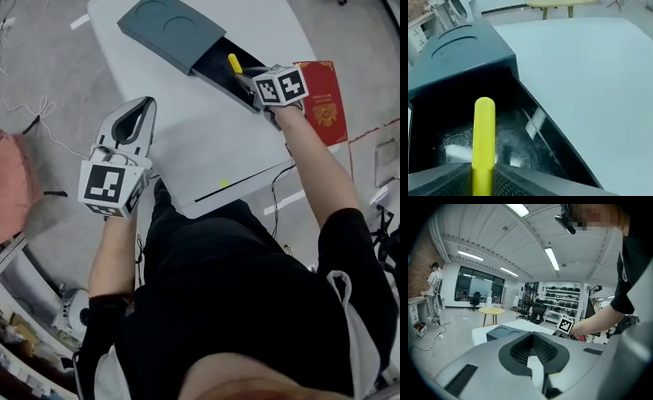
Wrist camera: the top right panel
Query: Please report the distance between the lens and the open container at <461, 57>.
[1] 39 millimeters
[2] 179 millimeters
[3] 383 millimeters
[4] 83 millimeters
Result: 2
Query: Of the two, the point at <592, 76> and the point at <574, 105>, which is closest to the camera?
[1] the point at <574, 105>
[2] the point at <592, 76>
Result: 1
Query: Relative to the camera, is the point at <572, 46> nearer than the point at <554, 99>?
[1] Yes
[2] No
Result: 2
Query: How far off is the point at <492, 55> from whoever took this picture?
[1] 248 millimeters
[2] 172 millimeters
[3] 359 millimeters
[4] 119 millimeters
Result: 2
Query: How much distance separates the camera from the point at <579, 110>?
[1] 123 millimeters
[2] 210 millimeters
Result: 2
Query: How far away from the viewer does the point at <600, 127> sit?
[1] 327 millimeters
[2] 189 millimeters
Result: 2
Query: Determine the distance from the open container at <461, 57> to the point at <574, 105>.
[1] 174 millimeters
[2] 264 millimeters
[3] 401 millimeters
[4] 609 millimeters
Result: 1
